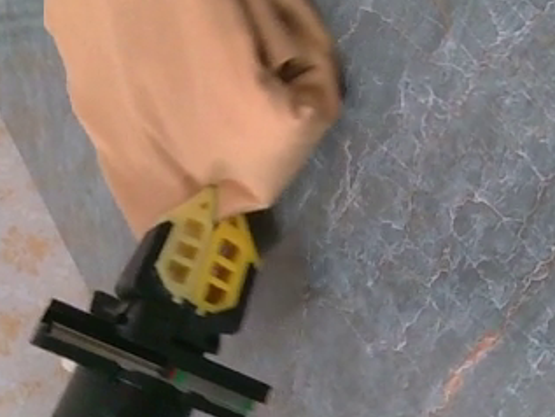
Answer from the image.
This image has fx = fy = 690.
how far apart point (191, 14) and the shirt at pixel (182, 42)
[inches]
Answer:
0.5 inches
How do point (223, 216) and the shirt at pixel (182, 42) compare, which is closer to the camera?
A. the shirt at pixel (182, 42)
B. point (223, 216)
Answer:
A
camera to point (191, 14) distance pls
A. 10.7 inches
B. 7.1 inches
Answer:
A
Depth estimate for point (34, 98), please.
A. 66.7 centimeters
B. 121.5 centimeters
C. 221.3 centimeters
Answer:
A
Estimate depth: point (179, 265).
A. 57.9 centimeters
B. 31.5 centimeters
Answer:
B
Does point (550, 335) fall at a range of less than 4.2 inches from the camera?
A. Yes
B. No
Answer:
B
